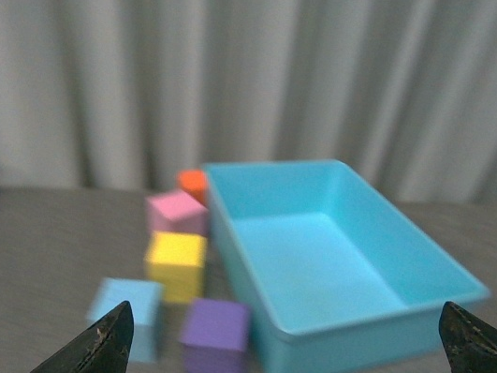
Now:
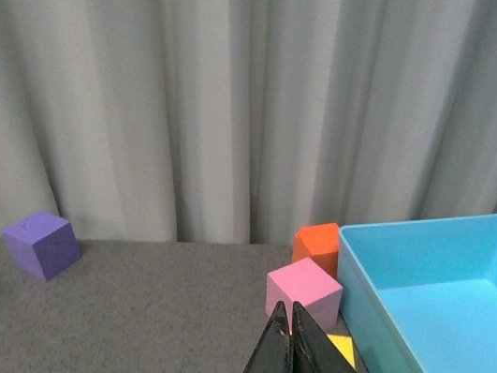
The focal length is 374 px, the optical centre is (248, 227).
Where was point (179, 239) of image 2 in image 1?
[84, 185]
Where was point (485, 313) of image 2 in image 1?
[316, 234]
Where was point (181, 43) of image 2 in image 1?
[78, 14]
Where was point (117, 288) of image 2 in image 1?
[25, 219]
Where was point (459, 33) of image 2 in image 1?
[292, 25]
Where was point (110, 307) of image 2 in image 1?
[19, 233]
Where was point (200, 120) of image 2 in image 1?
[97, 81]
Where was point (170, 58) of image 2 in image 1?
[70, 26]
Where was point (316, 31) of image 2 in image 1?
[189, 14]
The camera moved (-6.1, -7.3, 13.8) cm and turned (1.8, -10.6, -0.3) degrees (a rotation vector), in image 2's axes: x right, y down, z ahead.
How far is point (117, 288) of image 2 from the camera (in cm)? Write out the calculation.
In image 1: (25, 219)
Lens distortion: small
Corrected for the turn = (25, 219) rotated by (-1.8, 10.6, 0.3) degrees = (110, 230)
Shift in y = 230 − 288 = -58 px
Pixels from centre = 230 − 227 = 3 px
Depth = (focal length × move down − pixels from centre × move ahead) ÷ shift = (374 × (-7.3) − 3 × 13.8) ÷ (-58) = (-2730.2 − 41.4) ÷ (-58) = -2771.6 ÷ (-58) = 47.8 cm
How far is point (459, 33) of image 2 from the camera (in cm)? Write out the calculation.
In image 1: (292, 25)
Lens distortion: small
Corrected for the turn = (292, 25) rotated by (-1.8, 10.6, 0.3) degrees = (364, 33)
Shift in x = 364 − 459 = -95 px
Pixels from centre = 364 − 248 = 116 px
Depth = (focal length × move right − pixels from centre × move ahead) ÷ shift = (374 × (-6.1) − 116 × 13.8) ÷ (-95) = (-2281.4 − 1600.8) ÷ (-95) = -3882.2 ÷ (-95) = 40.9 cm
